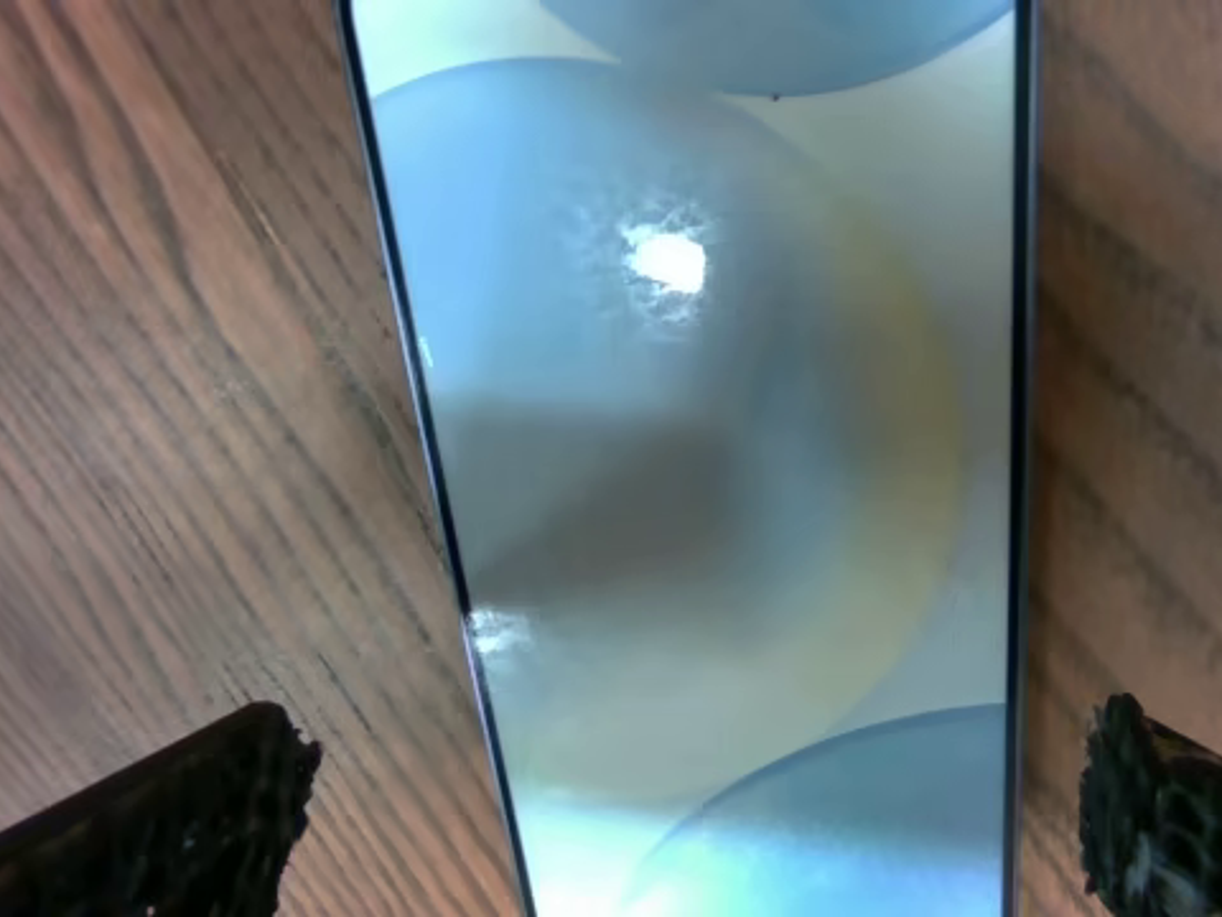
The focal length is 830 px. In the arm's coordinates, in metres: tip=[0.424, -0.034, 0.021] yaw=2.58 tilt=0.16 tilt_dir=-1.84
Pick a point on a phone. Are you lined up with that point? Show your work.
Phone: at (703, 459)
Spot straight below the gripper: (707, 644)
Offset right in the picture ≈ -0.001 m
Offset up in the picture ≈ 0.028 m
Picture right, in the arm's axes = (cos(yaw), sin(yaw)) = (cos(2.58), sin(2.58)) = (-0.846, 0.533)
Picture up, in the arm's axes = (-sin(yaw), cos(yaw)) = (-0.533, -0.846)
Move = offset right × picture right + offset up × picture up = -0.001 × (-0.846, 0.533) + 0.028 × (-0.533, -0.846) = (-0.014, -0.024) m
Target = tip + move = (0.424, -0.034) + (-0.014, -0.024) = (0.410, -0.058) m
Length of the move = √((-0.014)² + (-0.024)²) = 0.028 m
Lined up (within 0.02 m)? 0.028 ≥ 0.02, so no
